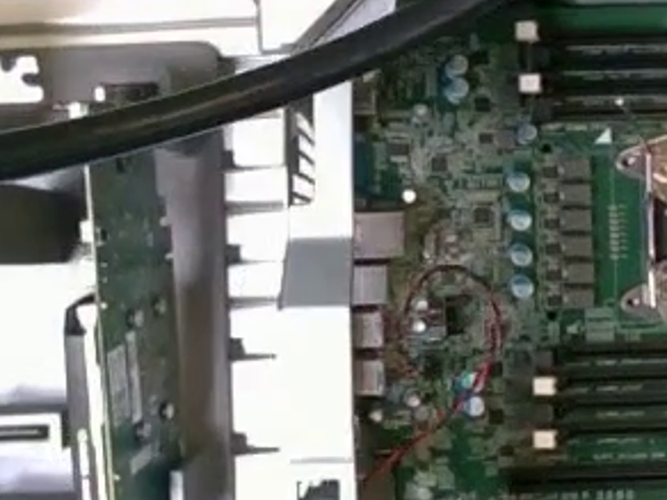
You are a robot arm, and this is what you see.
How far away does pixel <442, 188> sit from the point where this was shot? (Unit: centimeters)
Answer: 35.8 cm.
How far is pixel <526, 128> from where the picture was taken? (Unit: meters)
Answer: 0.348 m.
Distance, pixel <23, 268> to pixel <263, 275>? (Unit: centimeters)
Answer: 9.8 cm.
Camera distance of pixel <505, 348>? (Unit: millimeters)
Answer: 355 mm.
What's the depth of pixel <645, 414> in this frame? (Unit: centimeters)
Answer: 34.9 cm.
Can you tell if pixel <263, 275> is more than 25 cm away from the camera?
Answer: Yes.
